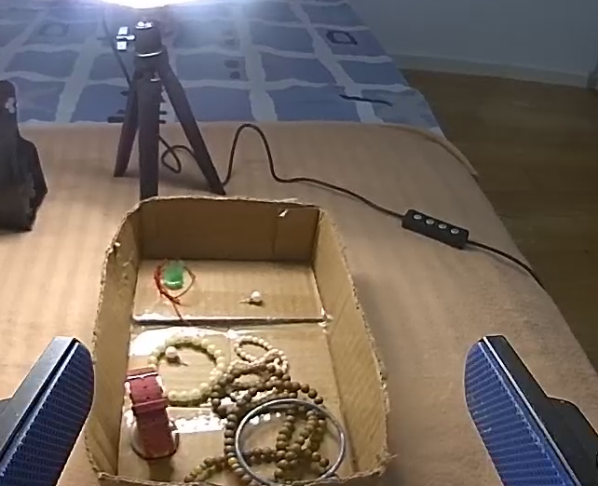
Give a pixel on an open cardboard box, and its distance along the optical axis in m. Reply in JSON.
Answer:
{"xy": [356, 316], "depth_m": 0.400}

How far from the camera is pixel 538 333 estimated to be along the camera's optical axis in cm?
48.3

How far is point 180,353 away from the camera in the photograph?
0.422 metres

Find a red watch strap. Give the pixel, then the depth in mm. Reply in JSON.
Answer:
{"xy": [149, 409], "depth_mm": 313}

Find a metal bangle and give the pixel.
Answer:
(340, 431)

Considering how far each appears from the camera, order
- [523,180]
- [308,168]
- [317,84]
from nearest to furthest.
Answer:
1. [308,168]
2. [317,84]
3. [523,180]

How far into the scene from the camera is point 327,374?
42.3 centimetres

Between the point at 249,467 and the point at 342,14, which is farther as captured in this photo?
the point at 342,14

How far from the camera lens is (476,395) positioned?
4.43 inches

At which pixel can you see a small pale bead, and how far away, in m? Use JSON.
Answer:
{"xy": [255, 298], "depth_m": 0.469}

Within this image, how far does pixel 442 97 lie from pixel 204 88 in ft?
3.666

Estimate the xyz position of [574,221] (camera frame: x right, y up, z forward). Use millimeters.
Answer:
(656, 41, 1258)

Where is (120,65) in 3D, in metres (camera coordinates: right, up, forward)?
(-0.296, 0.291, 0.886)

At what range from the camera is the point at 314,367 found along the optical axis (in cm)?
42.6

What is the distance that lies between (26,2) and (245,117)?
709mm

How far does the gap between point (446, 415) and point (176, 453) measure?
0.641 feet

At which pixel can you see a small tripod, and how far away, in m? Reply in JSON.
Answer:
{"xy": [147, 147], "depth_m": 0.506}

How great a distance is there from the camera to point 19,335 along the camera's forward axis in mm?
414

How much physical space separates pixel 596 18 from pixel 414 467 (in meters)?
2.047

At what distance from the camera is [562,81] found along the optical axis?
1985 mm

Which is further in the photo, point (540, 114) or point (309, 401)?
point (540, 114)

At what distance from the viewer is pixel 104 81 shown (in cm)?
83.4
